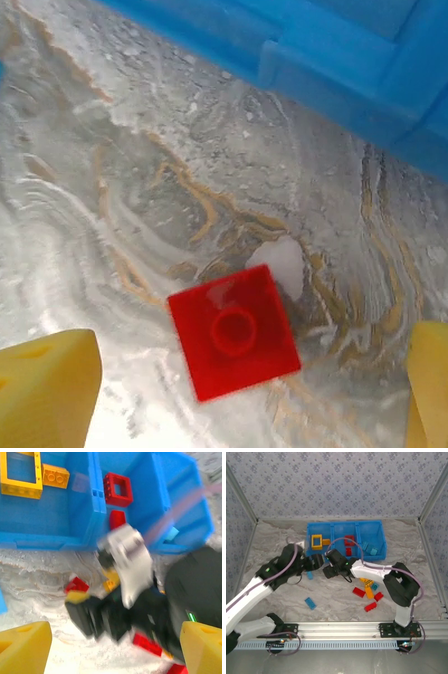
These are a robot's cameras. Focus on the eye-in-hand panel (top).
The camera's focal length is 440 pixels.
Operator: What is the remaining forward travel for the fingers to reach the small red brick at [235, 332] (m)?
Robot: About 0.027m along the axis.
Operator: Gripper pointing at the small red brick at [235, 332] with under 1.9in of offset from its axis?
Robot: Yes
